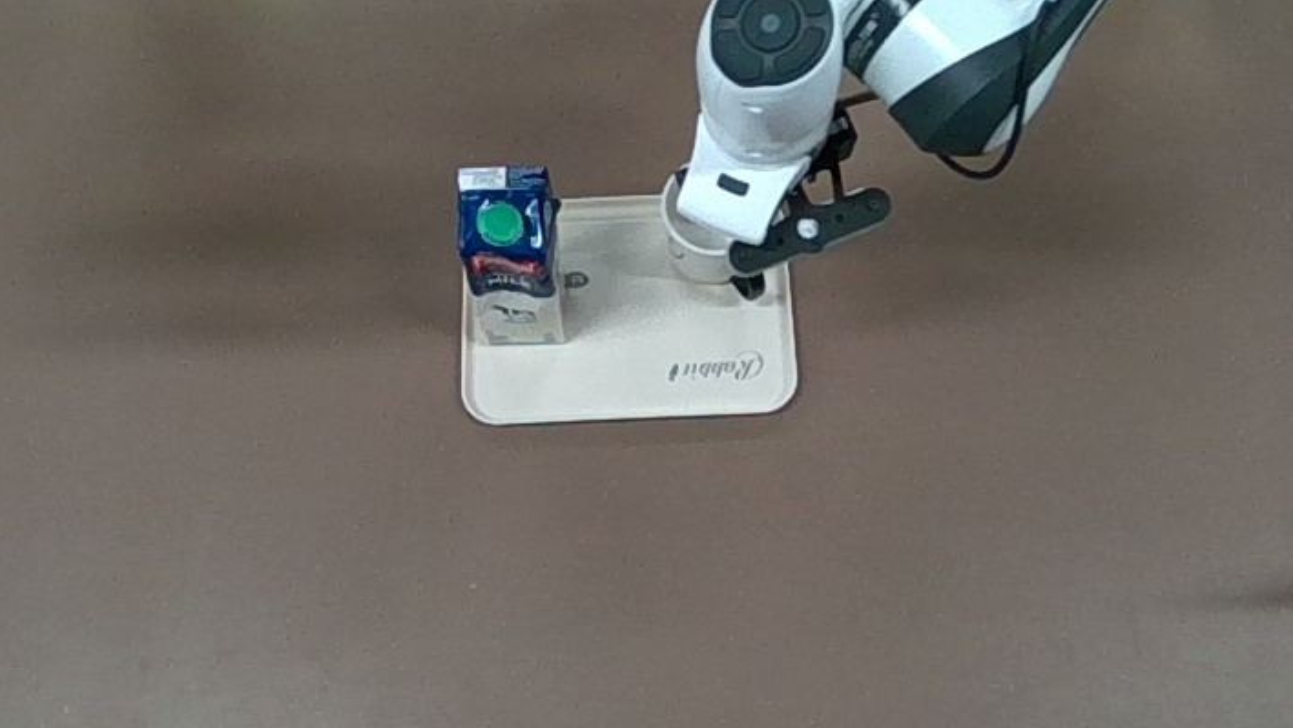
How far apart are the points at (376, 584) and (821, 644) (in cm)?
38.7
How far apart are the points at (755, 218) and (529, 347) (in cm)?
36.9
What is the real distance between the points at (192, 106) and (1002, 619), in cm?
91.4
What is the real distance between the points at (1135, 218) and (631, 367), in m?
0.50
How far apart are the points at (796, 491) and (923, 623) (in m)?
0.15
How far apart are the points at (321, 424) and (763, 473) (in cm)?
40.3
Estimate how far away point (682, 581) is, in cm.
104.0
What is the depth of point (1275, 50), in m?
1.21
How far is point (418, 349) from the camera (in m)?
1.12
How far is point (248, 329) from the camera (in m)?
1.14
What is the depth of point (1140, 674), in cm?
100.6
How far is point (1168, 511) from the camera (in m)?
1.05
